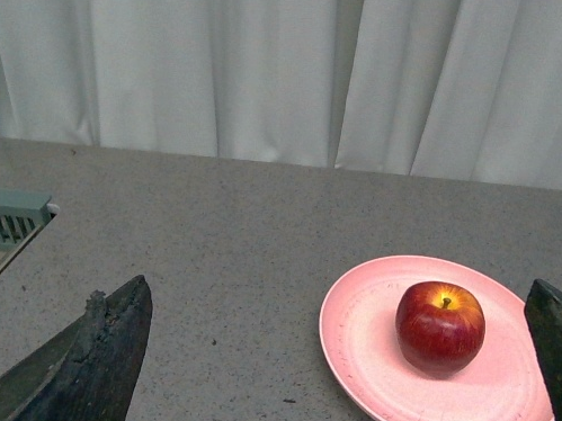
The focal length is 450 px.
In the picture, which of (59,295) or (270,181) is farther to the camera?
(270,181)

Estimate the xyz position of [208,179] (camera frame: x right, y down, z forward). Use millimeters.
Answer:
(-113, -49, 716)

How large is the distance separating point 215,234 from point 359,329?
23.5cm

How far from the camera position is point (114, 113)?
76.8cm

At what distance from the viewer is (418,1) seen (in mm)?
615

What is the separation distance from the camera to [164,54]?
0.70 meters

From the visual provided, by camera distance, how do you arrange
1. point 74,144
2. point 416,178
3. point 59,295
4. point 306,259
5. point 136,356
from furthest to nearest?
point 74,144
point 416,178
point 306,259
point 59,295
point 136,356

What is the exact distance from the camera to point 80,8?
68.8 centimetres

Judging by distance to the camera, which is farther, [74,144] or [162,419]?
[74,144]

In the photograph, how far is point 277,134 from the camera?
29.56 inches

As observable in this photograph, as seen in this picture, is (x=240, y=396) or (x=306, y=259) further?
(x=306, y=259)

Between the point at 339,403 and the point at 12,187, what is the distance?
0.57 metres

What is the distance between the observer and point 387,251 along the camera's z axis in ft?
1.90

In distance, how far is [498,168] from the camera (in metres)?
0.74

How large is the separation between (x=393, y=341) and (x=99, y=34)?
612 millimetres

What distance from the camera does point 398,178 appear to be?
2.439ft

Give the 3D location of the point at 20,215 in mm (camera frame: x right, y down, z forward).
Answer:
(-365, 7, 638)

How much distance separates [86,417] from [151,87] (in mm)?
720

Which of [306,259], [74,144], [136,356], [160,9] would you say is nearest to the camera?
[136,356]

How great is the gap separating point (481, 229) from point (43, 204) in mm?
620

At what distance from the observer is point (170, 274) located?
1.740ft

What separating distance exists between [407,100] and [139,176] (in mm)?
437

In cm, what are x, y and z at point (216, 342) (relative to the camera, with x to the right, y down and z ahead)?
(-6.3, 13.1, 44.7)
